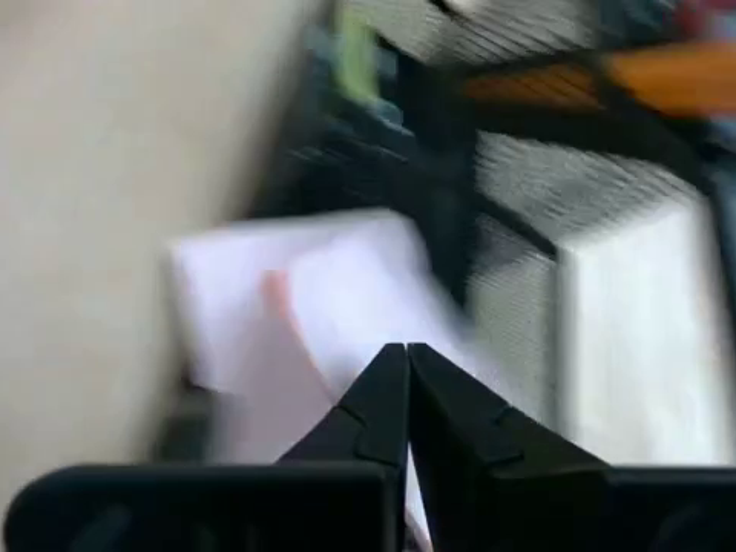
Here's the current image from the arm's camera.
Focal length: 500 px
How far away from the viewer does the point at (3,460) sit (m)? Number only.
0.111
What depth would a depth sensor at the camera report for the point at (117,213) (m)? Number only.
0.144
What's the depth of the point at (62,71) in this frame (m)? Number only.
0.147
How far does the point at (40,59) lie from the point of view of this shot (m)? Number only.
0.144
Which is further into the scene, the point at (101,373) or the point at (364,118)?
point at (364,118)
What's the depth to the point at (235,450) (m)? Number only.
0.131
